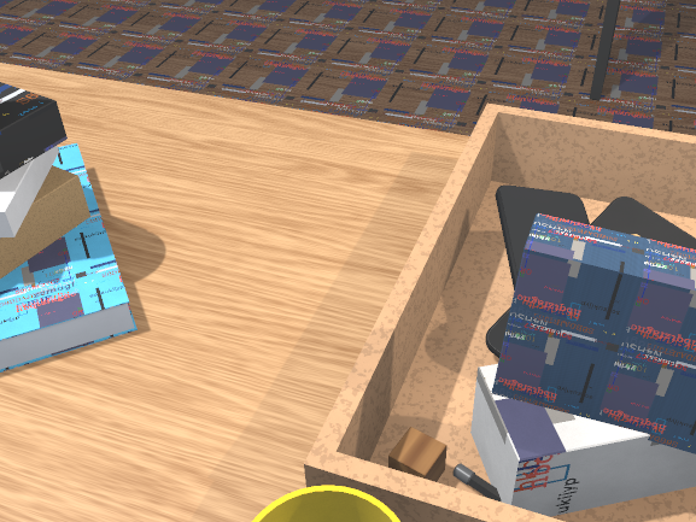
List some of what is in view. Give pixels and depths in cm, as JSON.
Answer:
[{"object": "cube", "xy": [419, 456], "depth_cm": 45.7}]

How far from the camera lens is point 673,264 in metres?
0.384

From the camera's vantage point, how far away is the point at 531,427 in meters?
0.424

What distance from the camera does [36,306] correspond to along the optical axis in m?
0.565

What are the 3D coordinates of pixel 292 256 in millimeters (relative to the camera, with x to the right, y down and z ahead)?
(-46, -4, 646)

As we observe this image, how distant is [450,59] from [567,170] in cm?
218.9

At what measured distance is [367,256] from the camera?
25.31 inches

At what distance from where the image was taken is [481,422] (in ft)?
1.537

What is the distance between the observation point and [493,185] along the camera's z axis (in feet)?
2.330

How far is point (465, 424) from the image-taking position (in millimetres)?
505

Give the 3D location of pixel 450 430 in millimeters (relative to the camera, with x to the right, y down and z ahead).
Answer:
(66, 110, 501)

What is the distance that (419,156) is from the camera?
0.757 m

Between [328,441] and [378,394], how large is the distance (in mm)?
67

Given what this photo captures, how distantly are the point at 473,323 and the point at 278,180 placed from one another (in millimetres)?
256
